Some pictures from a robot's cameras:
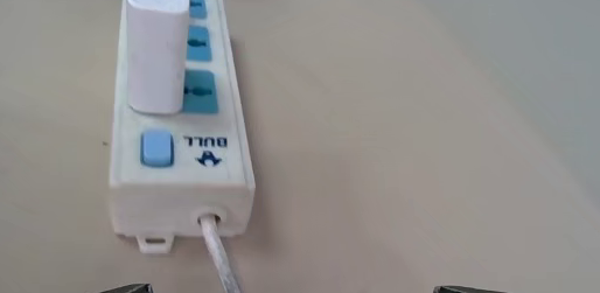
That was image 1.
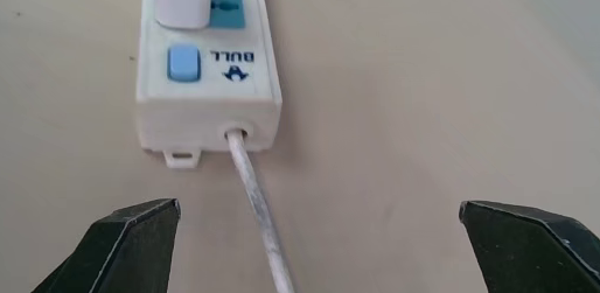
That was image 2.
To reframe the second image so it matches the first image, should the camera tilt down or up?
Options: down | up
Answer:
up
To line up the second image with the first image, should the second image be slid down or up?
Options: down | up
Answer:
down
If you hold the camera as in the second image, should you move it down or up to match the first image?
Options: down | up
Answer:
up
